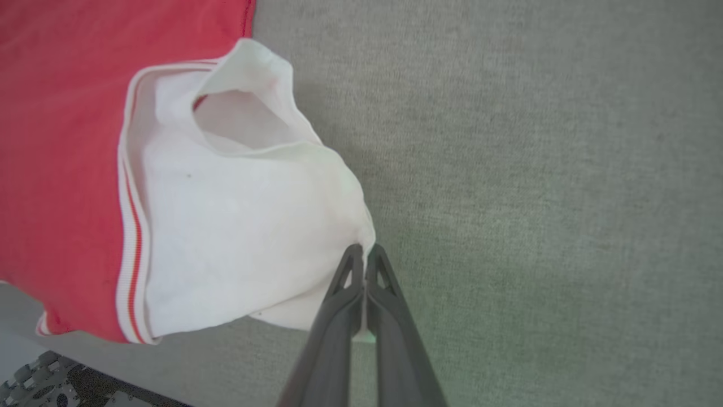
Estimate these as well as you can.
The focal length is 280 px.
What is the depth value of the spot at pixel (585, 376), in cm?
12.3 centimeters

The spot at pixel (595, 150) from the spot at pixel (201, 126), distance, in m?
0.187 meters

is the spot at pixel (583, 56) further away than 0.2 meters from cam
nope

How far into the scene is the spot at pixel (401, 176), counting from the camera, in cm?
13.9 centimeters

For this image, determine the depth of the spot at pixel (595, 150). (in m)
0.126 meters

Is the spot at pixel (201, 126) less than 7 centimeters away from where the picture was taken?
nope

